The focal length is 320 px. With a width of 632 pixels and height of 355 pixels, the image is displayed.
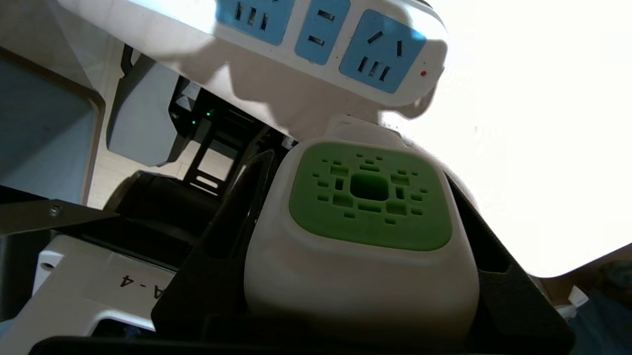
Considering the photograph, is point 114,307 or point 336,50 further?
point 114,307

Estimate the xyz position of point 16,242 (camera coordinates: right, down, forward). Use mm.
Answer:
(-258, 56, 274)

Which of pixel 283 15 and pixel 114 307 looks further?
pixel 114 307

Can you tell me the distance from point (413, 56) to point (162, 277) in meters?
0.281

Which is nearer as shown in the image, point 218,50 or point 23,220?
point 218,50

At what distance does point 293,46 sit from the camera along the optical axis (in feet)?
0.585

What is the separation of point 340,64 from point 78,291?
27.7 cm

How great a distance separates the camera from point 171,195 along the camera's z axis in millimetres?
414

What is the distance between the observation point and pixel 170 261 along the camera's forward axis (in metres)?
0.315

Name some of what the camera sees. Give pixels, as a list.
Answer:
- power strip (278, 56)

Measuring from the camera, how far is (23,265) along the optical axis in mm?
287

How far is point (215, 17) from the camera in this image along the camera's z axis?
0.175 meters

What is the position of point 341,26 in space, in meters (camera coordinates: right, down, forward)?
(0.013, -0.080, 0.171)

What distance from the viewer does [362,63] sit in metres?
0.183

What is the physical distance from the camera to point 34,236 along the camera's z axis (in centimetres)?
28.6

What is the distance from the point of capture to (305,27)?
17.2 cm

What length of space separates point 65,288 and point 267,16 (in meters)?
0.271

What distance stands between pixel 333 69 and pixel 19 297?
0.353 metres
